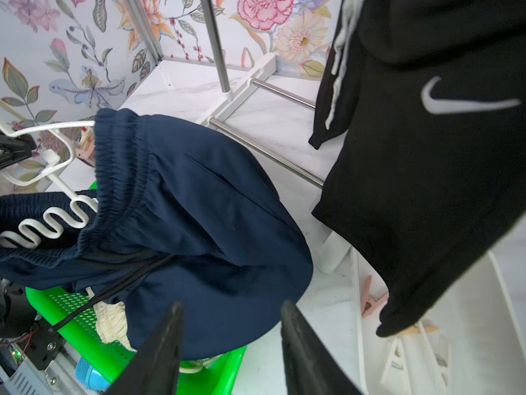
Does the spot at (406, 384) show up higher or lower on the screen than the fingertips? lower
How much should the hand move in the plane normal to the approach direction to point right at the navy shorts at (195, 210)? left: 0.035 meters and down: 0.023 meters
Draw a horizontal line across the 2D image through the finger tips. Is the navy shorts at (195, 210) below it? no
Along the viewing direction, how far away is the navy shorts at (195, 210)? roughly 0.208 meters
